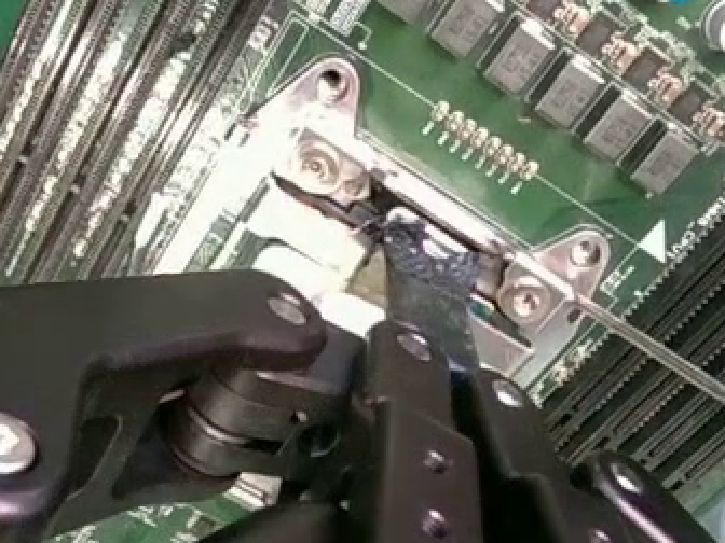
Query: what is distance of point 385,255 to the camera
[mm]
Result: 153 mm
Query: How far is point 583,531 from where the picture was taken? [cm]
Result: 9.3 cm
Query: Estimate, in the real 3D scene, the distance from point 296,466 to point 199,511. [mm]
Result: 92 mm
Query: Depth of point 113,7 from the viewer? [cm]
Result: 14.3 cm
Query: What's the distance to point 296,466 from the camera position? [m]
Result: 0.113 m
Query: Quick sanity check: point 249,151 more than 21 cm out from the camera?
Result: no
